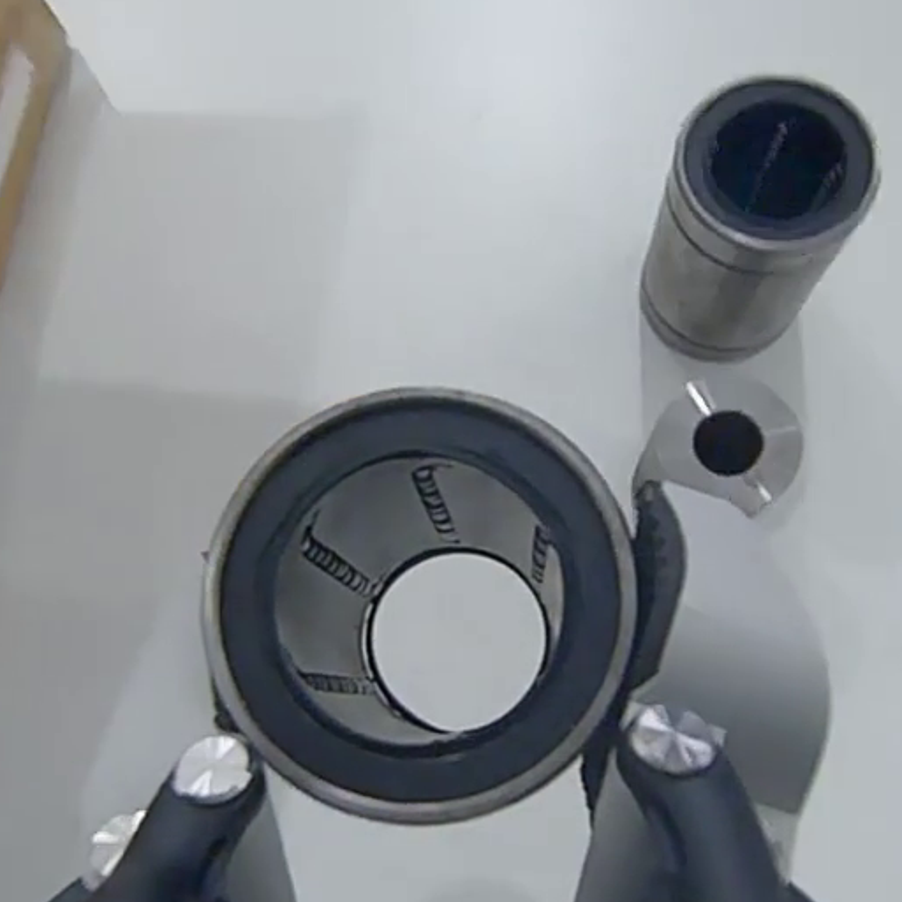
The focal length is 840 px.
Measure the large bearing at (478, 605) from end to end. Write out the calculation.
Physical span ≈ 5.1 cm
Edge pixels: (202, 615), (637, 600)
Span in the image = √((637 - 202)² + (615 - 600)²) = 435 px
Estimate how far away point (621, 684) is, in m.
0.091
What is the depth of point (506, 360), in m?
0.277
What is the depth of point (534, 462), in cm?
10.3
